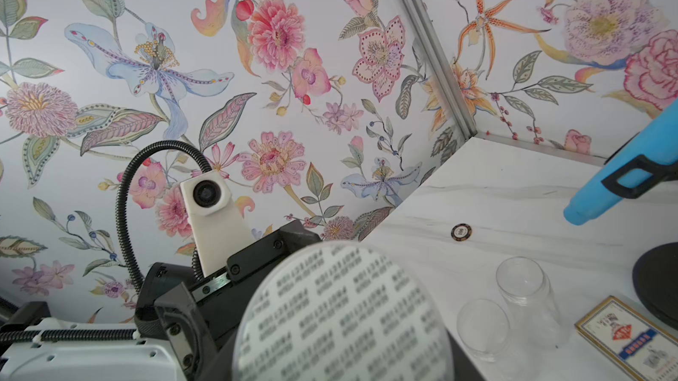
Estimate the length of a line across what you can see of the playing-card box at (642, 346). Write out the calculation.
True size ≈ 5.9 cm
Opposite edges: (622, 369), (659, 328)
Size in pixels = √((659 − 622)² + (369 − 328)²) = 55 px
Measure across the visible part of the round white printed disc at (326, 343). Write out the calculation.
True size ≈ 5.0 cm
Opposite edges: (235, 343), (449, 343)
Size in pixels = 449 − 235 = 214 px
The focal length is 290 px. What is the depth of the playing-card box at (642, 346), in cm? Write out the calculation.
Depth = focal length × true size / size in pixels = 290 × 5.9 / 55 = 31.1 cm
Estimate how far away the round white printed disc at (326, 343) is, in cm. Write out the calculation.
Depth = focal length × true size / size in pixels = 290 × 5.0 / 214 = 6.8 cm
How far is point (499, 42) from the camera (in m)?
0.558
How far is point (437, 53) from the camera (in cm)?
71.3
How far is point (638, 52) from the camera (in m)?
0.386
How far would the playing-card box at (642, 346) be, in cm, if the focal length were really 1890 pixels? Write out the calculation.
Depth = focal length × true size / size in pixels = 1890 × 5.9 / 55 = 202.7 cm
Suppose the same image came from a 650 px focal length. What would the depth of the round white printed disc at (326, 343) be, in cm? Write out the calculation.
Depth = focal length × true size / size in pixels = 650 × 5.0 / 214 = 15.2 cm
